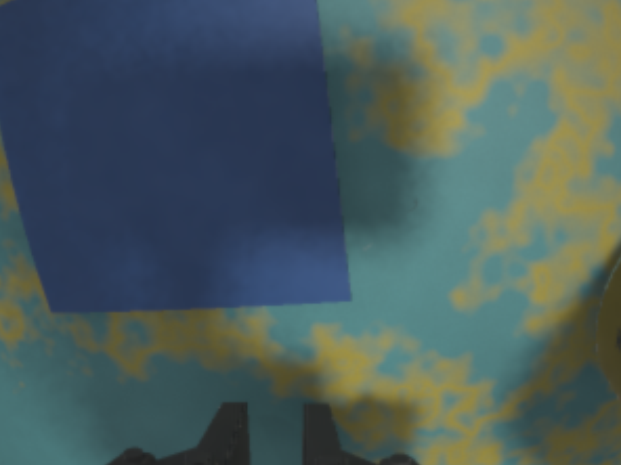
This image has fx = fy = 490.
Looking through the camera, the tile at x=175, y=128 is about 0.110 metres away.
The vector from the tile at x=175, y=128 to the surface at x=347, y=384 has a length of 0.081 metres.
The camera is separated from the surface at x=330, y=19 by 0.099 metres.
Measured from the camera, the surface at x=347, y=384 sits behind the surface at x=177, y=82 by 0.024 metres.
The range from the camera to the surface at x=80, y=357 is 0.140 metres.
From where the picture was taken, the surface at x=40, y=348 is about 0.142 metres away.
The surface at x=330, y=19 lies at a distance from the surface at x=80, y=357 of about 0.122 metres.
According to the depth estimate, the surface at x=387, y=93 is 0.103 metres from the camera.
